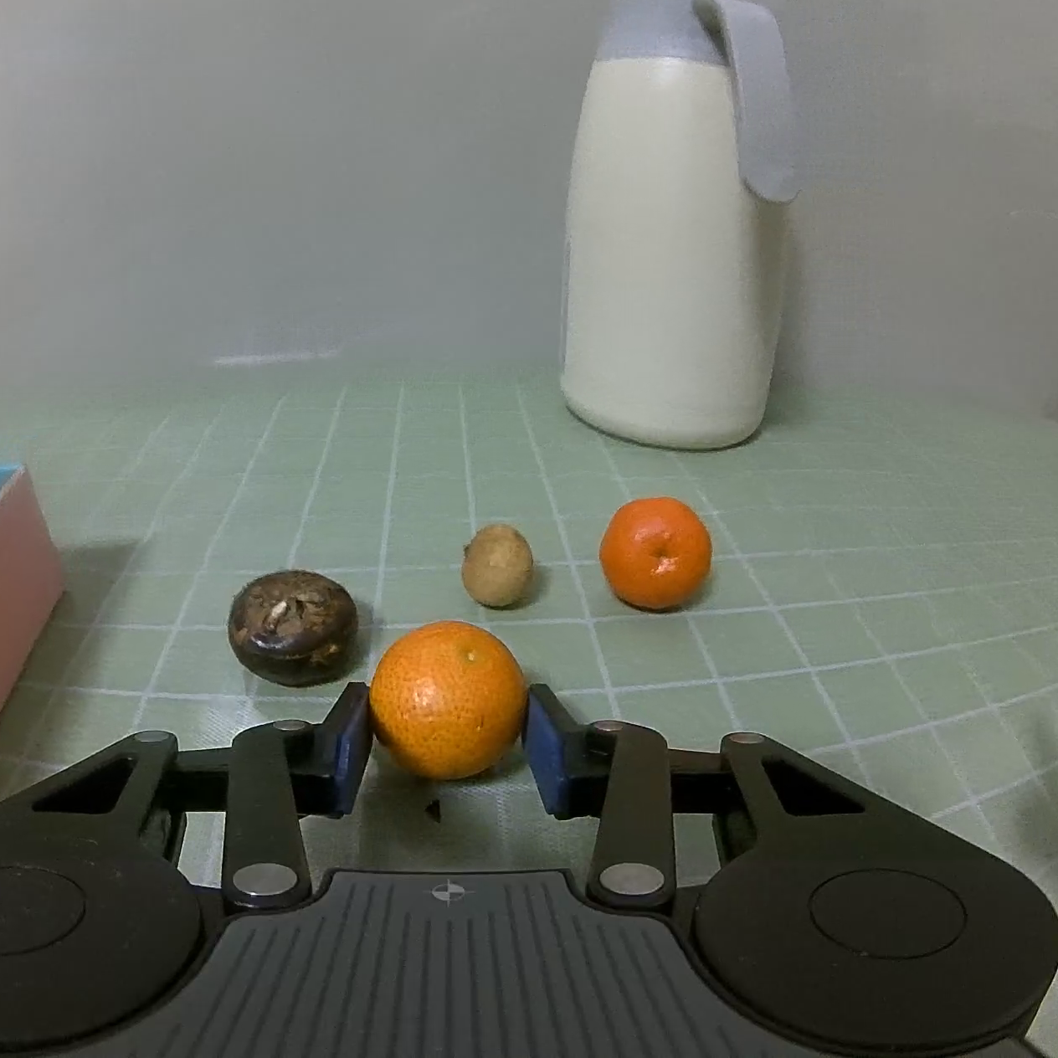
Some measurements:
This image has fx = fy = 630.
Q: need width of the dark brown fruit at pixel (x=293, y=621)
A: approximately 3.9cm
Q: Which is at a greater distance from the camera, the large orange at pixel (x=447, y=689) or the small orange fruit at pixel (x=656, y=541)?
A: the small orange fruit
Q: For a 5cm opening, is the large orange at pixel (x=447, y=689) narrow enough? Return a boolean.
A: true
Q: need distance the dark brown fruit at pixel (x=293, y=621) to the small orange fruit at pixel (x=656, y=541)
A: approximately 11.4cm
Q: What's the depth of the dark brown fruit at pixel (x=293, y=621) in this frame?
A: approximately 17.5cm
